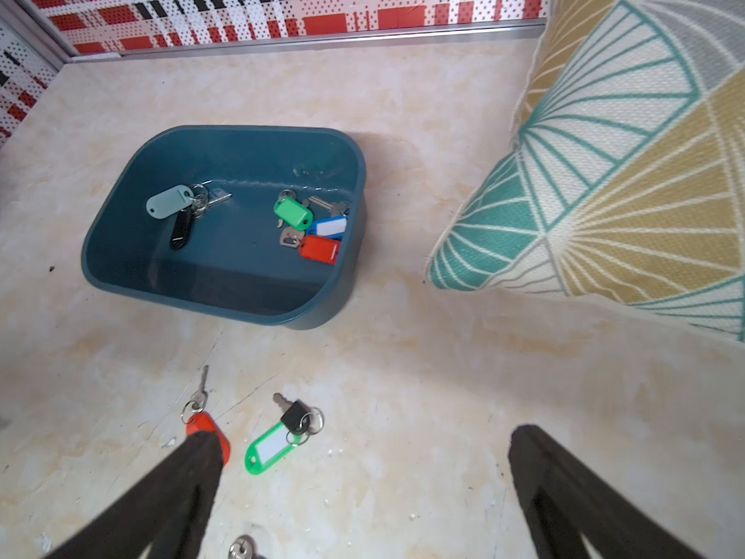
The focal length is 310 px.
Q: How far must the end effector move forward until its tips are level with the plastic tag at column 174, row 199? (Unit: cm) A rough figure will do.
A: I'd say 27 cm.
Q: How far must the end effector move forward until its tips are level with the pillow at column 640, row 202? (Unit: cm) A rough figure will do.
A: 8 cm along the approach axis.
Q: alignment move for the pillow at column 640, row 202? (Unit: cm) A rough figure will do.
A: The move is 12 cm to the right and 5 cm up.
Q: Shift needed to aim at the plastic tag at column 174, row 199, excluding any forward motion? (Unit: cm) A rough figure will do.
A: Move 21 cm to the left and 1 cm up.
